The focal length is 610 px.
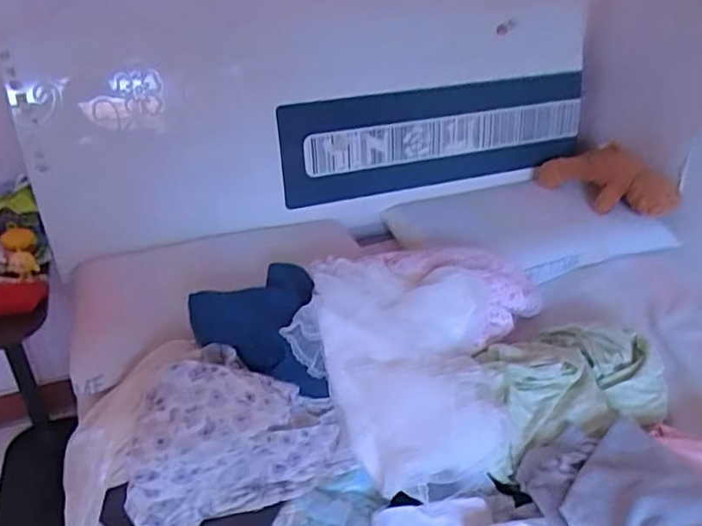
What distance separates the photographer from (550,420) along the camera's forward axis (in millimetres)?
1081

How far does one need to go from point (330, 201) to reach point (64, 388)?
991 millimetres

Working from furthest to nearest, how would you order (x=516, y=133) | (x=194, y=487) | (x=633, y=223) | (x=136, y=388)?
1. (x=516, y=133)
2. (x=633, y=223)
3. (x=136, y=388)
4. (x=194, y=487)

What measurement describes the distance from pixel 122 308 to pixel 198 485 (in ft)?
2.96

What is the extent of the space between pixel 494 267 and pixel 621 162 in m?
0.59

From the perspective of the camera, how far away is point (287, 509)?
1.02m

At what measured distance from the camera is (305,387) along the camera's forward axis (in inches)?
44.82

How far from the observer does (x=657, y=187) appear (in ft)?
5.36

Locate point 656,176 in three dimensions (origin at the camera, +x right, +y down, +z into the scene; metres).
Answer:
(0.840, -0.238, 1.636)

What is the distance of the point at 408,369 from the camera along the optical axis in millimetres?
1096

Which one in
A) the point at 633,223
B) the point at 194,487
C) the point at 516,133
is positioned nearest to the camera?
the point at 194,487

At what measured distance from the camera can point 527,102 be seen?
176.5 centimetres

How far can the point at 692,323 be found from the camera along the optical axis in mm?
1467

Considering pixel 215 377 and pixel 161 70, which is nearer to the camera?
pixel 215 377

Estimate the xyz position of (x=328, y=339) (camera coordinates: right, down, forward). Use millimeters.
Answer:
(-42, 143, 1148)

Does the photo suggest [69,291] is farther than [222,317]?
Yes

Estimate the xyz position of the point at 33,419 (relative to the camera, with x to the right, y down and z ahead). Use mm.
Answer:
(-981, 485, 1918)

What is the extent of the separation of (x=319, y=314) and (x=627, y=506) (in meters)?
0.61

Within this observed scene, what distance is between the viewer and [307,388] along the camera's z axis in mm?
1140

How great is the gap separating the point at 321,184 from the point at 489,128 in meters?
0.53

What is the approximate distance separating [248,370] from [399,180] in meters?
0.88

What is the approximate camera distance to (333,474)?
106.1cm

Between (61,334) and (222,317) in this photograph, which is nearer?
(222,317)
